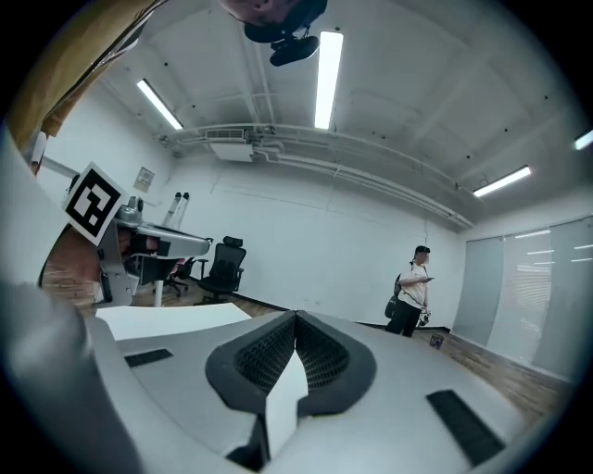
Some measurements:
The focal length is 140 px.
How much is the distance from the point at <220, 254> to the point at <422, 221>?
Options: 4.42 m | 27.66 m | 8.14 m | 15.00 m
4.42 m
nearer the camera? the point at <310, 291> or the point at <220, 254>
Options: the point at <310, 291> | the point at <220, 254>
the point at <220, 254>
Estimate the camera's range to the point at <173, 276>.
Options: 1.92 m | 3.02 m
1.92 m
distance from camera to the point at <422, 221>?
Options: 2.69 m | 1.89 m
2.69 m
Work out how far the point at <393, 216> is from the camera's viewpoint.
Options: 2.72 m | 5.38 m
2.72 m
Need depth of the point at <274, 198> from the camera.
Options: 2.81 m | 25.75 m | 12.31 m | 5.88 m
2.81 m
